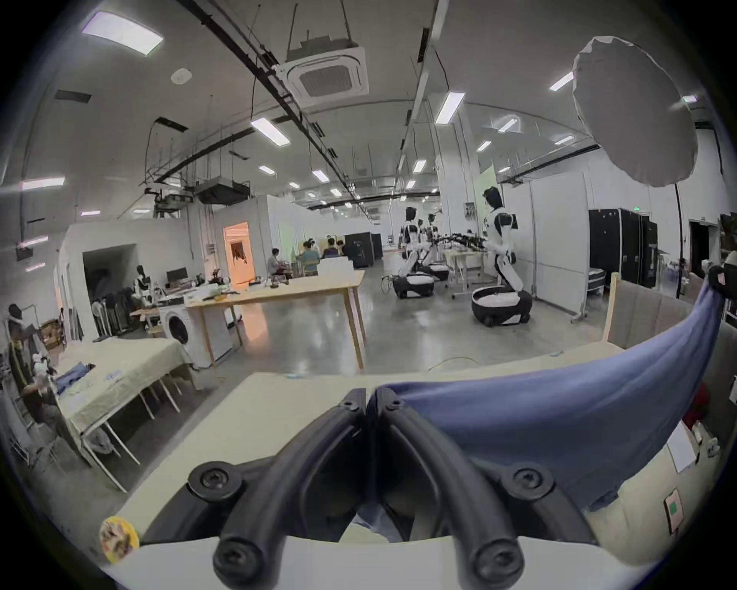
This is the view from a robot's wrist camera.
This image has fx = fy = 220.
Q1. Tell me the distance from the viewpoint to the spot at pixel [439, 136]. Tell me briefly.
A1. Estimated at 4.61m.

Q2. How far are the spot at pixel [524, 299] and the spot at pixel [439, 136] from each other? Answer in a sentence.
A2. The distance is about 4.99m.

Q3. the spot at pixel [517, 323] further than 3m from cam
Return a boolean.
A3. false

